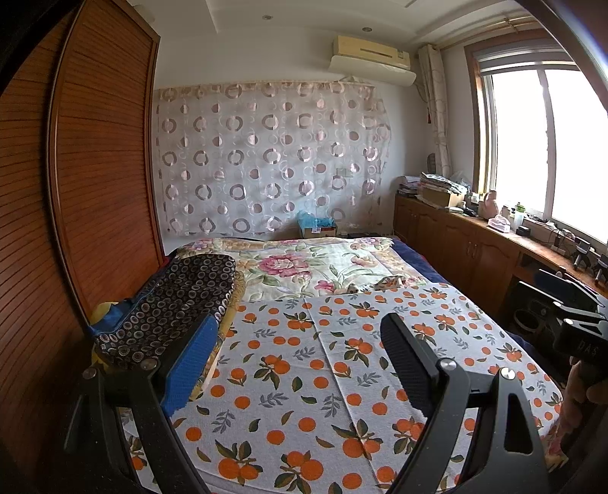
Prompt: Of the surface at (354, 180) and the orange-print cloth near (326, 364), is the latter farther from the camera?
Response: no

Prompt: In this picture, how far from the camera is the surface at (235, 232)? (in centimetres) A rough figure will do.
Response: 208 cm

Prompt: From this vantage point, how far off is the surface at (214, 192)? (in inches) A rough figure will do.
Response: 76 in

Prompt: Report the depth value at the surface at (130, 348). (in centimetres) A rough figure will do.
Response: 23 cm

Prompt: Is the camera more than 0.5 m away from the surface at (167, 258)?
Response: yes

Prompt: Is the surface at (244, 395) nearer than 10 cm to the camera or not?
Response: no

